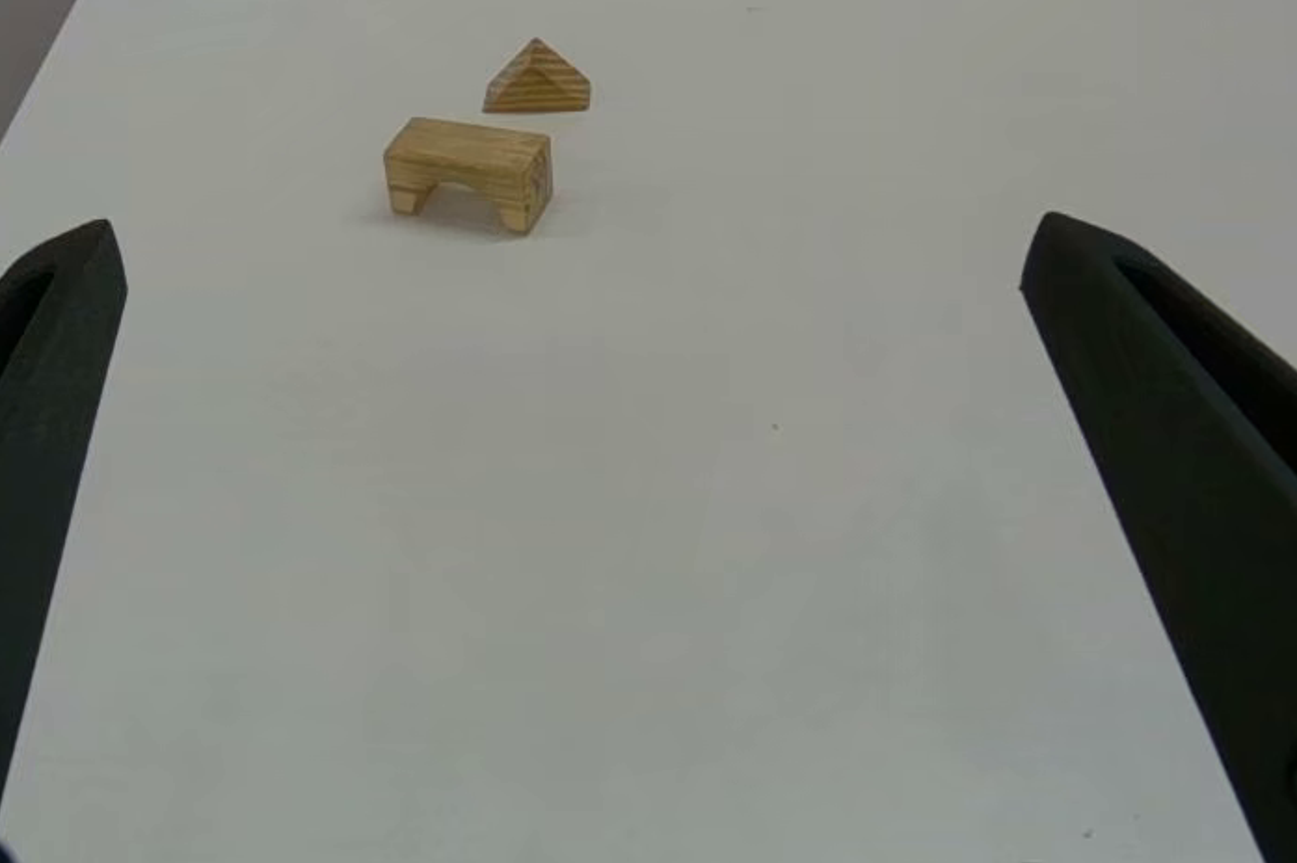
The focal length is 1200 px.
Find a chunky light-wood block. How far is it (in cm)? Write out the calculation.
Position in the image: (440, 153)
Endpoints: (386, 161), (551, 187)
Span in the image = √((551 − 386)² + (187 − 161)²) = 167 px
Actual span ≈ 6.7 cm
Depth = focal length × actual span / span in the image = 1200 × 6.7 / 167 = 48.1 cm
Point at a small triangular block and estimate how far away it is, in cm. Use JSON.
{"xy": [538, 88], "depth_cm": 54.3}
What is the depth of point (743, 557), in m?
0.355
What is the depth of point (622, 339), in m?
0.428
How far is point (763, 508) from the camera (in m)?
0.367
